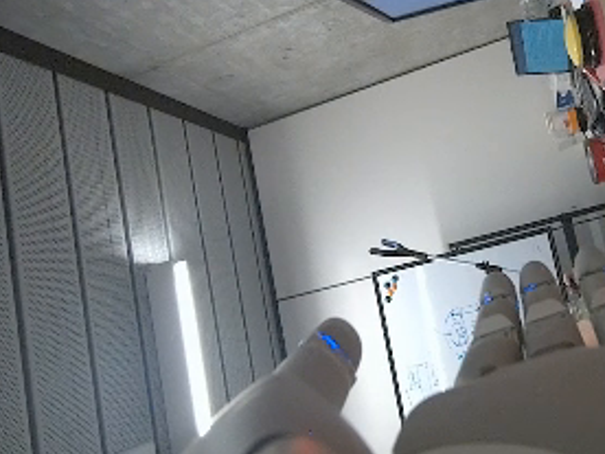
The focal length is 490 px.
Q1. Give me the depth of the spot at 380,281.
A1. 85.1 inches

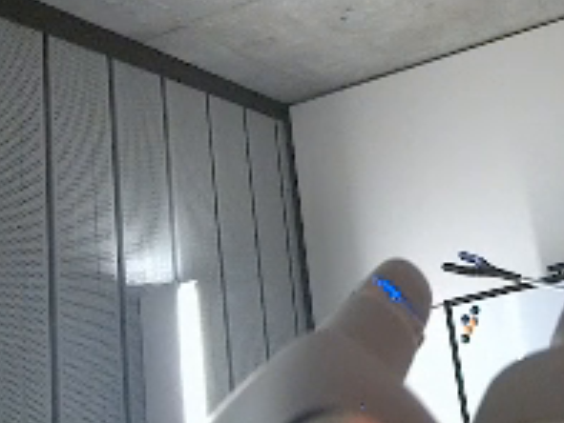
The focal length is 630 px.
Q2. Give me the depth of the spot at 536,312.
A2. 75.6 inches

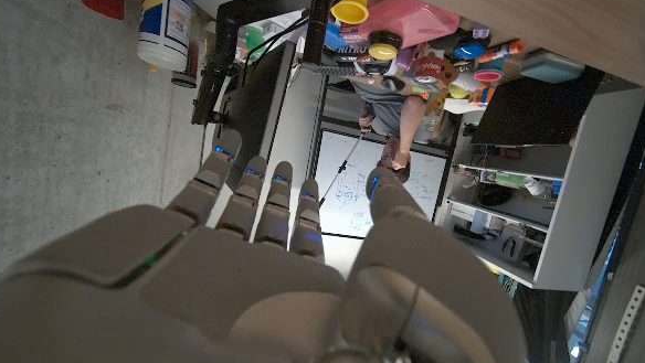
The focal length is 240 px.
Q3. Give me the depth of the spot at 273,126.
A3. 22.4 inches

